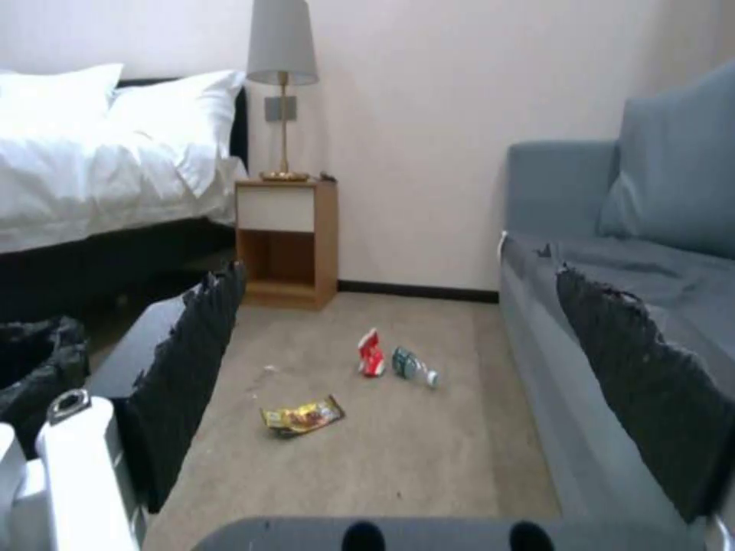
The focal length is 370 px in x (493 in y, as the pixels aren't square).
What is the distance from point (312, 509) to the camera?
28.10 inches

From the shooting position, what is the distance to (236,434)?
0.909m

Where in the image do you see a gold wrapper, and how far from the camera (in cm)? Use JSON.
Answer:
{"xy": [302, 416], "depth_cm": 95.1}

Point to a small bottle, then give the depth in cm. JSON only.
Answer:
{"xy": [415, 366], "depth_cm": 114.6}

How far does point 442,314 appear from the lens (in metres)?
1.698

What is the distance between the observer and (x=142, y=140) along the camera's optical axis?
1.297m

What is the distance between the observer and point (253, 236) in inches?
72.74

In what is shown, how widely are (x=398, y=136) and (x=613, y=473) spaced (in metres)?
1.594

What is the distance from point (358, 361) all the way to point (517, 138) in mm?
1110

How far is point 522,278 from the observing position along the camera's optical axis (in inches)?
40.67

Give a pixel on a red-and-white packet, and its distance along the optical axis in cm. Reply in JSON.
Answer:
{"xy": [372, 354], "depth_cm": 122.6}

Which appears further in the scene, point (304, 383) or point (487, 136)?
point (487, 136)

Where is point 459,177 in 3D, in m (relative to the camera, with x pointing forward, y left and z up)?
(1.815, -0.445, 0.368)

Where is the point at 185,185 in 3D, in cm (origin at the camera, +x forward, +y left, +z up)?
(140.8, 69.3, 26.3)

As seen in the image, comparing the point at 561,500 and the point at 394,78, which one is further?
the point at 394,78

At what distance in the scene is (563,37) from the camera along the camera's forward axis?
163.0 cm

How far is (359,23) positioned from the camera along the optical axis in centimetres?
181.5

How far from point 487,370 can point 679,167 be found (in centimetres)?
76.1

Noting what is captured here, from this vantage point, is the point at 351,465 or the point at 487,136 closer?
the point at 351,465

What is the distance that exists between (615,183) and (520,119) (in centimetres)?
46.3
